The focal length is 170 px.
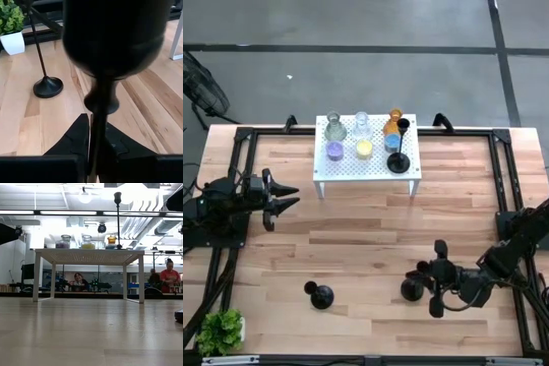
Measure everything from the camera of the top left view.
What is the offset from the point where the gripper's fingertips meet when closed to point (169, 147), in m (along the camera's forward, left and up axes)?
(0.149, -0.117, -0.065)

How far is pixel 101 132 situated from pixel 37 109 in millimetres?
287

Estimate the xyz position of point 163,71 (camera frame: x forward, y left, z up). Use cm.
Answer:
(41.2, -17.1, 4.7)

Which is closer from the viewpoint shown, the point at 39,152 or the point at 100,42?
the point at 100,42

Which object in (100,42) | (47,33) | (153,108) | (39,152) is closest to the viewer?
(100,42)

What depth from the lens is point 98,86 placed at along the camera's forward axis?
0.069 m

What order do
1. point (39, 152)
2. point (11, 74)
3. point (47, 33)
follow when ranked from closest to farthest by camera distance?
point (39, 152), point (11, 74), point (47, 33)

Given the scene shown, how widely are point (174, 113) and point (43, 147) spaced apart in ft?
0.776

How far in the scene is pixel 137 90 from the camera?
36.3 centimetres

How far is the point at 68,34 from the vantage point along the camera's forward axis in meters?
0.063

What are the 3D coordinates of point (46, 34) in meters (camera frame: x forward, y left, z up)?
(0.605, 0.169, 0.215)

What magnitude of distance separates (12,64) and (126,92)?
0.357 metres

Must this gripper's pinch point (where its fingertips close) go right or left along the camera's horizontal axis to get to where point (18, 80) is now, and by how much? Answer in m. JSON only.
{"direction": "left", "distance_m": 0.195}

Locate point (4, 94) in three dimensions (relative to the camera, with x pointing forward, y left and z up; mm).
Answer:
(382, 212, -8)

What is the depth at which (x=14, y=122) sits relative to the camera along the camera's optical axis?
0.312 metres

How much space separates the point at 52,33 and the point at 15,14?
157 mm

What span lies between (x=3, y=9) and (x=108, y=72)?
52.9 centimetres

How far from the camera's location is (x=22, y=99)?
1.198 ft

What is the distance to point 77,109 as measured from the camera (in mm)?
331

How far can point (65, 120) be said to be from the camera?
310 millimetres

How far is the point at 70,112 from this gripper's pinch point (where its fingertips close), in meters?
0.220

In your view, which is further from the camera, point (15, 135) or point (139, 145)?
point (15, 135)

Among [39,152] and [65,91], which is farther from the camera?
[65,91]

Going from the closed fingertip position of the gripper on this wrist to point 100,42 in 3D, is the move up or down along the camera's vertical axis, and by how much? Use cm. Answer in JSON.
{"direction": "up", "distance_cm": 3.6}

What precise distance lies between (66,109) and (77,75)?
4.64 inches

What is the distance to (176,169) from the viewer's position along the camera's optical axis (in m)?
0.037

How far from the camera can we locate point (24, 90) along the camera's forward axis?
15.36 inches
